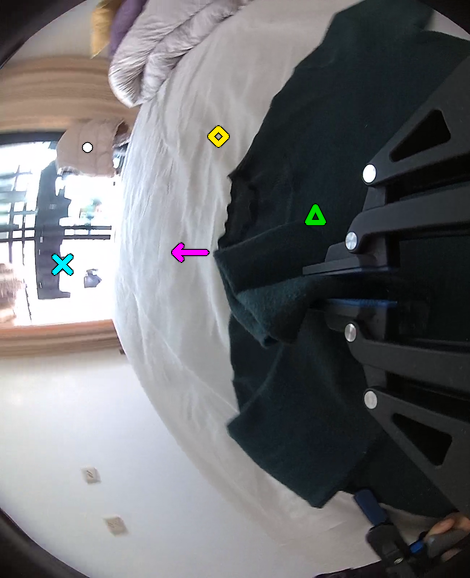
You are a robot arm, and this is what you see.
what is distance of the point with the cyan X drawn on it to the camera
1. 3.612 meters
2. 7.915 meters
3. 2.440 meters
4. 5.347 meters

3. 2.440 meters

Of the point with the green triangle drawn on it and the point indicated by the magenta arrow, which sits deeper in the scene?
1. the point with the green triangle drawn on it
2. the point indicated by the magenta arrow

2. the point indicated by the magenta arrow

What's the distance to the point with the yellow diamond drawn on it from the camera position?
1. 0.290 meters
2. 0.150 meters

1. 0.290 meters

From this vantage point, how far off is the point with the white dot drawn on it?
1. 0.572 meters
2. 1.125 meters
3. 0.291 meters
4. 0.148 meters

2. 1.125 meters

